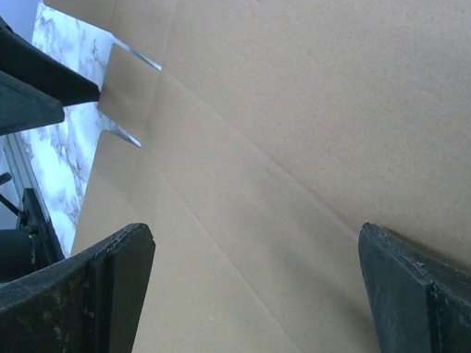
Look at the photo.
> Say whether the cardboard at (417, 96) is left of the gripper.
No.
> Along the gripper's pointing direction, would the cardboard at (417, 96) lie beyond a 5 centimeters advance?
No.
